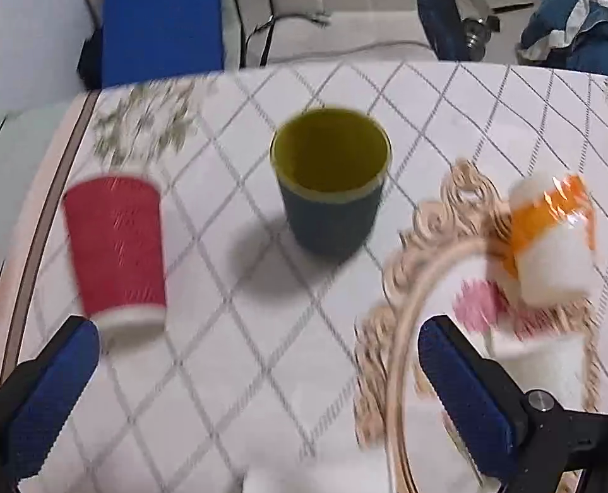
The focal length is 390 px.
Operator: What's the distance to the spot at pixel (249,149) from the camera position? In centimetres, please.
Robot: 35.4 centimetres
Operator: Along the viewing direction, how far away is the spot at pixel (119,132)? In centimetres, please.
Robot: 37.9 centimetres
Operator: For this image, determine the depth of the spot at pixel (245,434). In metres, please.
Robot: 0.255 metres
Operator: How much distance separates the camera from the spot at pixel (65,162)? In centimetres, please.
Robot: 36.8 centimetres
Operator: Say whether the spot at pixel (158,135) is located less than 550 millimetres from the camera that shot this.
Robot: yes
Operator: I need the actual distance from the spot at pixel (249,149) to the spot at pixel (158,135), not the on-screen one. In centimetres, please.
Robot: 10.5 centimetres
